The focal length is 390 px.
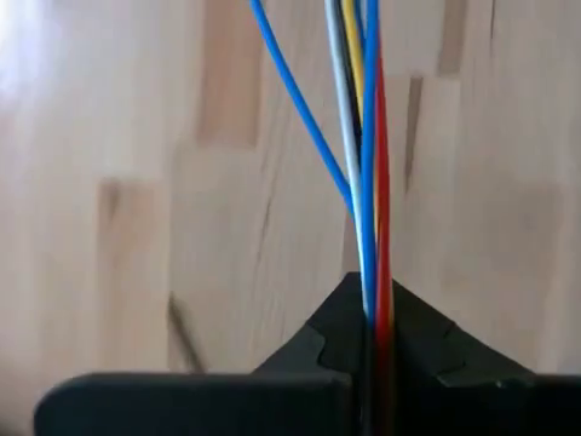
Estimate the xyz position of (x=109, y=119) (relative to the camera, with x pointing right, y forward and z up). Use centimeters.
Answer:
(-8.5, 19.4, 4.7)

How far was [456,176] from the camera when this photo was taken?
151 millimetres

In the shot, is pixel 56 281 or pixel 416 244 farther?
pixel 56 281

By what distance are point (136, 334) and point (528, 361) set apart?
183 mm

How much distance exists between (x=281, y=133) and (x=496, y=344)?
12.7cm

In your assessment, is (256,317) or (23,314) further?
(23,314)

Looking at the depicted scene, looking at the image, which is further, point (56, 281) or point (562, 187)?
point (56, 281)

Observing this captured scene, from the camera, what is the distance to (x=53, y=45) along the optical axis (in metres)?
0.20

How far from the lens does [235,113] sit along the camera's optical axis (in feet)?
0.57

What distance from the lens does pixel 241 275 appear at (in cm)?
18.4

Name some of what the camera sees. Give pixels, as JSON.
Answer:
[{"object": "gathered wires", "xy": [370, 285]}]

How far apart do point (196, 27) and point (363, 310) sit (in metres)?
0.15

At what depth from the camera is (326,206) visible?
168mm

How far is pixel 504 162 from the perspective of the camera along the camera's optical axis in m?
0.15

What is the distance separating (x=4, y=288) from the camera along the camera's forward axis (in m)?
0.23

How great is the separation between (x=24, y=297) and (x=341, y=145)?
0.19m

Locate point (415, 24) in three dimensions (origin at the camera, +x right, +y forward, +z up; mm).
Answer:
(49, 150, 76)

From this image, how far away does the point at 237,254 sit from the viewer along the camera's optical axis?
183mm
